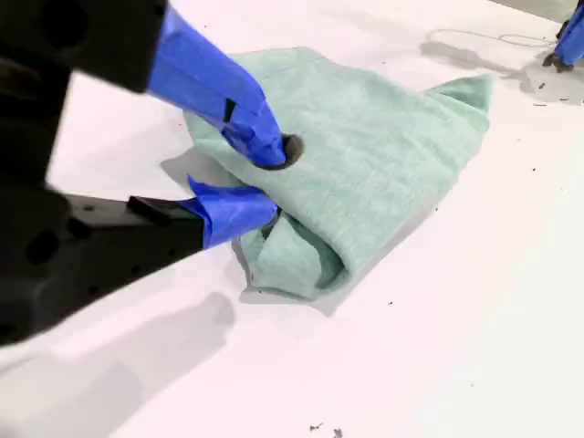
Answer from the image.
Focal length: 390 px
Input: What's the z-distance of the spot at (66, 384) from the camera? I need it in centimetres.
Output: 11.9 cm.
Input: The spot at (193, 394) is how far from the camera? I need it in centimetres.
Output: 12.1 cm.
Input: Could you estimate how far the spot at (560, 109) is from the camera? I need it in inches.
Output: 11.9 in.
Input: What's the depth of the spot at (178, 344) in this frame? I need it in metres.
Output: 0.132 m.
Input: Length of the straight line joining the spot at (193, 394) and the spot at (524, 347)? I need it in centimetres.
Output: 11.6 cm.
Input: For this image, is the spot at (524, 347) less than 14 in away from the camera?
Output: Yes.
